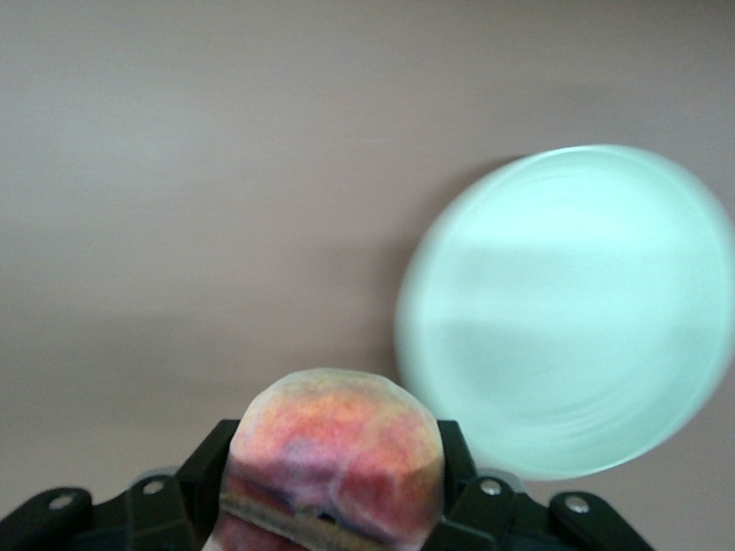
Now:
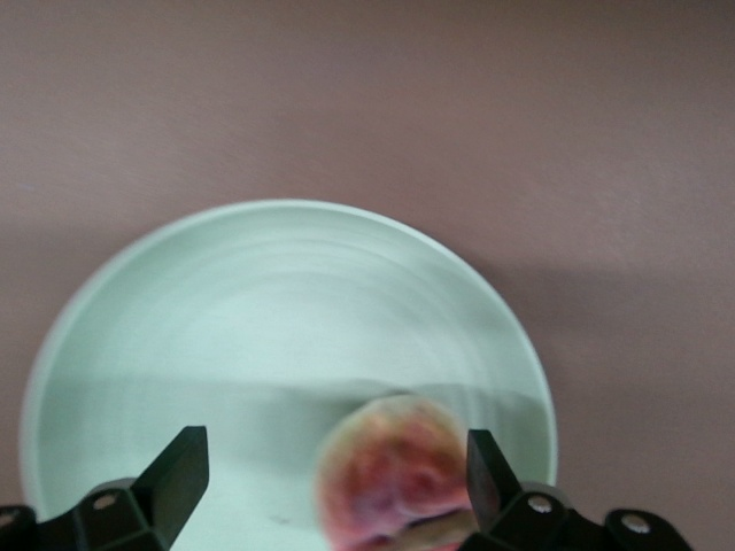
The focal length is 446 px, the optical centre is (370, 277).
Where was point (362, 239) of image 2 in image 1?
[615, 172]
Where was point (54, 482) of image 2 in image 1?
[416, 344]
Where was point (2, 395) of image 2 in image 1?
[351, 293]
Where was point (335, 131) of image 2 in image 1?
[590, 98]
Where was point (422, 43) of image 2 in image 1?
[649, 34]
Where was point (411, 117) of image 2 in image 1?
[640, 88]
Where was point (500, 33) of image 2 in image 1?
[702, 26]
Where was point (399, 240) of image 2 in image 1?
[641, 172]
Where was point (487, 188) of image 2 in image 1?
[686, 137]
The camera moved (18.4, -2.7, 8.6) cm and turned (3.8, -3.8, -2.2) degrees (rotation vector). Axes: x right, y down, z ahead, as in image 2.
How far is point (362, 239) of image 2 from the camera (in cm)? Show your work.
In image 1: (615, 172)
Lens distortion: small
Without the rotation = (615, 172) rotated by (-3.8, 3.8, 2.2) degrees = (655, 209)
Parallax in x = 655 − 362 = 293 px
Pixels from centre = 655 − 370 = 285 px
Depth = (focal length × move right − pixels from centre × move ahead) ÷ parallax = (446 × 18.4 − 285 × 8.6) ÷ 293 = (8206.4 − 2451) ÷ 293 = 5755.4 ÷ 293 = 19.6 cm
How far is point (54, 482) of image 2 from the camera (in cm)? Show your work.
In image 1: (416, 344)
Lens distortion: small
Without the rotation = (416, 344) rotated by (-3.8, 3.8, 2.2) degrees = (444, 378)
Parallax in x = 444 − 54 = 390 px
Pixels from centre = 444 − 370 = 74 px
Depth = (focal length × move right − pixels from centre × move ahead) ÷ parallax = (446 × 18.4 − 74 × 8.6) ÷ 390 = (8206.4 − 636.4) ÷ 390 = 7570 ÷ 390 = 19.4 cm
